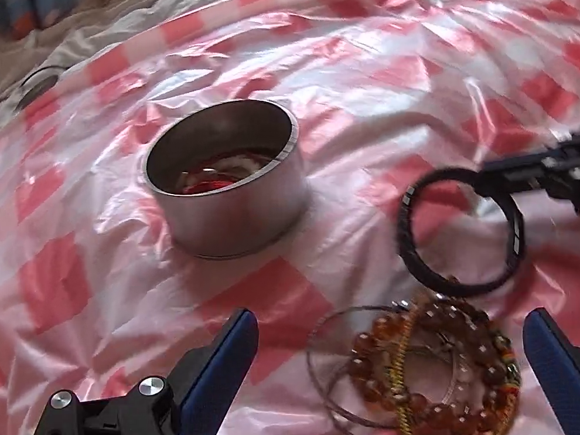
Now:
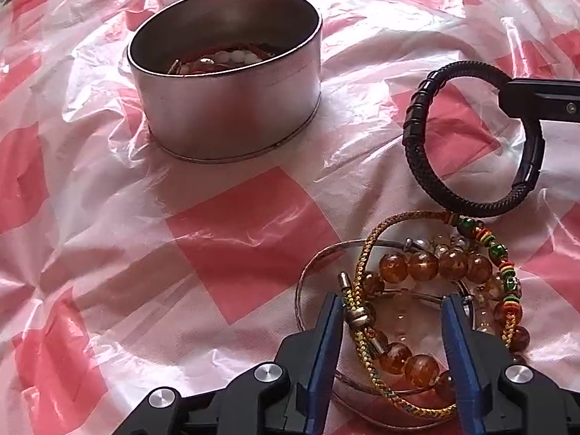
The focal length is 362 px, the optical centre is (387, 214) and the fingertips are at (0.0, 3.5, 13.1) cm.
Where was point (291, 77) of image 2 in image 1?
[281, 183]
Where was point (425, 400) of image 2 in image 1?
[421, 429]
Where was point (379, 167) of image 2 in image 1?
[362, 246]
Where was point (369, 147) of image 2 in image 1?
[353, 230]
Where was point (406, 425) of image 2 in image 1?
out of view
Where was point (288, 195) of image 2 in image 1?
[290, 279]
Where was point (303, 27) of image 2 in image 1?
[285, 134]
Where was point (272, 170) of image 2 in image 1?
[275, 260]
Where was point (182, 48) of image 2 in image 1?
[187, 157]
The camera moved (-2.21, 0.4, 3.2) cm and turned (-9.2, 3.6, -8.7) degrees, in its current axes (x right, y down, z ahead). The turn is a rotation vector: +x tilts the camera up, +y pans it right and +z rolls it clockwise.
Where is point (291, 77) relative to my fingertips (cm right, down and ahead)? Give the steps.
Match in image 1: (281, 183)
Lens distortion: large, but it mostly cancels out here
Without the rotation = (281, 183) rotated by (9.2, -3.6, 8.7) degrees = (263, 103)
Disparity in x = 263 - 291 = -28 px
Pixels from centre = 263 - 387 = -124 px
Depth = (focal length * move right - pixels from centre * move ahead) / disparity = (362 * (-2.21) - (-124) * 3.2) / (-28) = (-800.02 - (-396.8)) / (-28) = -403.22 / (-28) = 14.4 cm
Right of the camera ≈ -4.1 cm
Down from the camera ≈ -5.9 cm
From the fingertips = (right, down, depth) - fingertips = (-4.1, -5.9, 14.4) - (0.0, 3.5, 13.1) = (-4.1, -9.4, 1.3) cm
Between the fingers? no
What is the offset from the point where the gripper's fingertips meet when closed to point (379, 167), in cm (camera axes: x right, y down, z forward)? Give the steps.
Match in image 1: (362, 246)
Lens distortion: small
Without the rotation = (362, 246) rotated by (9.2, -3.6, 8.7) degrees = (339, 182)
Disparity in x = 339 - 379 = -40 px
Pixels from centre = 339 - 387 = -48 px
Depth = (focal length * move right - pixels from centre * move ahead) / disparity = (362 * (-2.21) - (-48) * 3.2) / (-40) = (-800.02 - (-153.6)) / (-40) = -646.42 / (-40) = 16.2 cm
Right of the camera = (x - centre x) * depth / focal length = (379 - 387) * 16.2 / 362 = -0.4 cm
Down from the camera = (y - centre y) * depth / focal length = (167 - 214) * 16.2 / 362 = -2.1 cm
From the fingertips = (right, down, depth) - fingertips = (-0.4, -2.1, 16.2) - (0.0, 3.5, 13.1) = (-0.4, -5.6, 3.1) cm
Between the fingers? no
